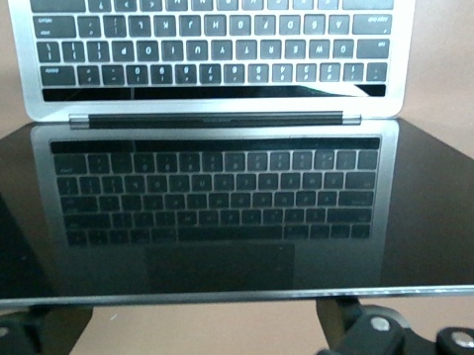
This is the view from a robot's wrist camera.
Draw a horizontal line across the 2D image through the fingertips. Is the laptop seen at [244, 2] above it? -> yes
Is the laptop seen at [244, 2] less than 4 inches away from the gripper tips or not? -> no
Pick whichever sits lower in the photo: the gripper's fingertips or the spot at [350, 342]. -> the spot at [350, 342]
